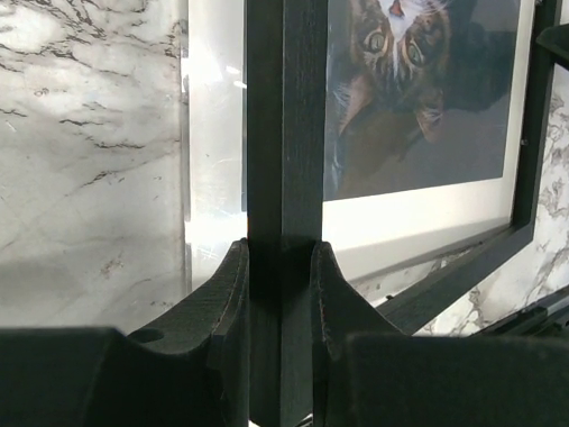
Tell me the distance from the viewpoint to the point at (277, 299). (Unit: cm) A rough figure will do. It's roughly 14 cm from the lens.
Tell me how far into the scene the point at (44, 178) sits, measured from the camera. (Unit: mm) It's about 150 mm away.
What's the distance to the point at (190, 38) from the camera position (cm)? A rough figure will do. Maybe 17 cm.
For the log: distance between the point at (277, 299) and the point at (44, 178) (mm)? Close to 88 mm.
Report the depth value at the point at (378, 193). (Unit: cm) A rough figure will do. About 26 cm from the camera.
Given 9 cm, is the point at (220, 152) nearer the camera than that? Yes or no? No
